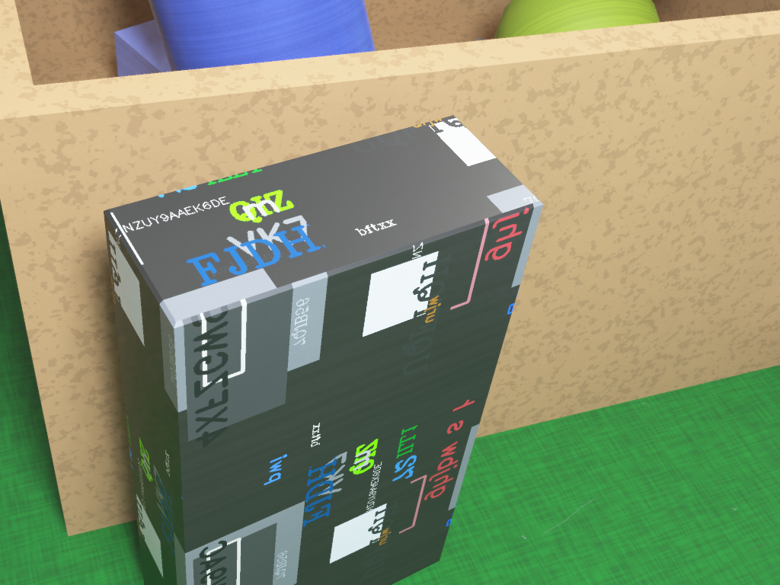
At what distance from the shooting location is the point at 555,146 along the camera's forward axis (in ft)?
0.955

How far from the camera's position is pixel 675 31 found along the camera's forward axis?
285 millimetres

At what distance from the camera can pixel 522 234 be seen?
240 mm

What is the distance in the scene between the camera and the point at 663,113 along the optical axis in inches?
11.70

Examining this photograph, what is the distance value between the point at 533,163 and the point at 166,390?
0.427ft

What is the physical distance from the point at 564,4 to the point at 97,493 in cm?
30.4

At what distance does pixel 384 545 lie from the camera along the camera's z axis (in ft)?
1.039

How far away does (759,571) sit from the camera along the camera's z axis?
0.363 meters

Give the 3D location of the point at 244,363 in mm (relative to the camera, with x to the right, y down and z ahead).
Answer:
(-31, 15, 216)

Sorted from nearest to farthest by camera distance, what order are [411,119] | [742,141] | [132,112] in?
[132,112]
[411,119]
[742,141]

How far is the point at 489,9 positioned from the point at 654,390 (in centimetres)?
29.4

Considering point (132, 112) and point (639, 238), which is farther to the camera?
point (639, 238)

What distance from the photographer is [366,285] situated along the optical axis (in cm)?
22.1

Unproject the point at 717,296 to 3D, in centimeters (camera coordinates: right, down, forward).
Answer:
(12.3, 0.2, 38.0)

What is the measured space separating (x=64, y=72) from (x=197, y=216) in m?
0.341

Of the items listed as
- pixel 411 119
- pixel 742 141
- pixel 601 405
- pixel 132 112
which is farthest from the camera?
pixel 601 405

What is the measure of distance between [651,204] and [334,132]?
0.393 ft

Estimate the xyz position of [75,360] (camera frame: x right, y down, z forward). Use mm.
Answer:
(-88, 19, 283)

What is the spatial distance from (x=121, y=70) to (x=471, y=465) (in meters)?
0.259

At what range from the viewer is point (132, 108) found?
0.232 m

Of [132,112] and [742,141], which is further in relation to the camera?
[742,141]

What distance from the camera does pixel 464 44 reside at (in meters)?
0.267
